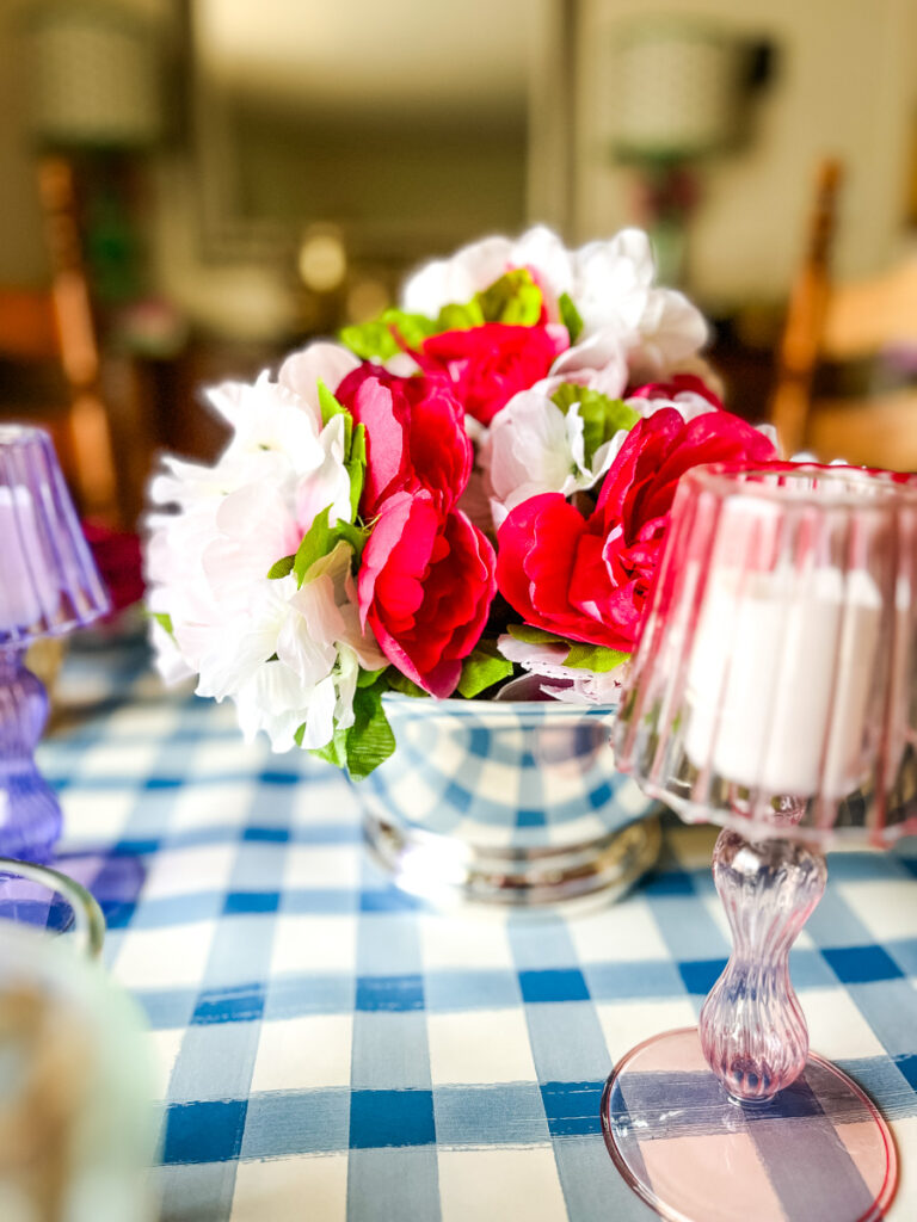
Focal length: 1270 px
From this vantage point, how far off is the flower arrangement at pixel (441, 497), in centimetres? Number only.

54.4

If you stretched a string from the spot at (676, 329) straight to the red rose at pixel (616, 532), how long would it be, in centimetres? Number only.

19.1

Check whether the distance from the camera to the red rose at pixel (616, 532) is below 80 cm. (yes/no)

Yes

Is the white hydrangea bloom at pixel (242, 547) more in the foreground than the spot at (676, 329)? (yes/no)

Yes

